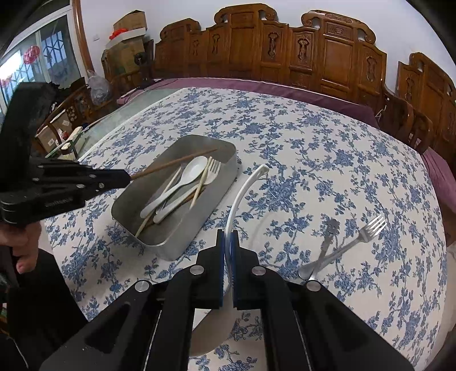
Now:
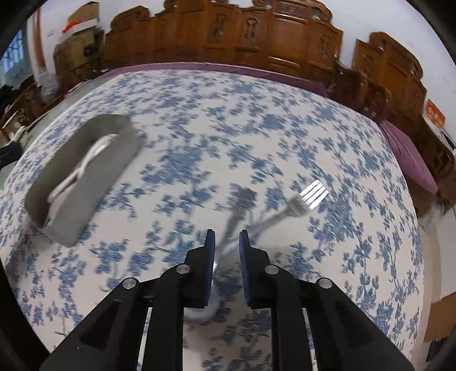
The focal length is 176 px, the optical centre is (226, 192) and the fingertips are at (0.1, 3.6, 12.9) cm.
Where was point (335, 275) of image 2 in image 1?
[386, 287]
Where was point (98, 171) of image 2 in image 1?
[210, 193]
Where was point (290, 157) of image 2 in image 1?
[359, 192]
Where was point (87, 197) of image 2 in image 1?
[198, 216]
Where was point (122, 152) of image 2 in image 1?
[227, 177]
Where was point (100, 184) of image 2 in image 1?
[210, 205]
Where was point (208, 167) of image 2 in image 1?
[302, 199]
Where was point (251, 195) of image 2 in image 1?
[336, 224]
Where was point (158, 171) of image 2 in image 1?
[261, 198]
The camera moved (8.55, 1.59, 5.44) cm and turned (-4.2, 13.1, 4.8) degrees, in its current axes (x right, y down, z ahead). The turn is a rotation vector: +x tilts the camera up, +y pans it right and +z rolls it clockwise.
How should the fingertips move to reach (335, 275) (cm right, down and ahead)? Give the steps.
Match in image 1: (386, 287)
Lens distortion: too large to triangulate
Depth ≈ 15.4 cm
Right of the camera ≈ 12.2 cm
Down from the camera ≈ 9.4 cm
From the fingertips = (right, down, depth) - fingertips = (12.2, 9.4, 15.4) - (0.1, 3.6, 12.9) = (12.1, 5.8, 2.5) cm
Between the fingers? no
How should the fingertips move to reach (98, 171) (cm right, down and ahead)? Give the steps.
Match in image 1: (210, 193)
Lens distortion: too large to triangulate
Depth ≈ 17.7 cm
Right of the camera ≈ -16.2 cm
Down from the camera ≈ -2.7 cm
From the fingertips = (right, down, depth) - fingertips = (-16.2, -2.7, 17.7) - (0.1, 3.6, 12.9) = (-16.3, -6.3, 4.8) cm
Between the fingers? no
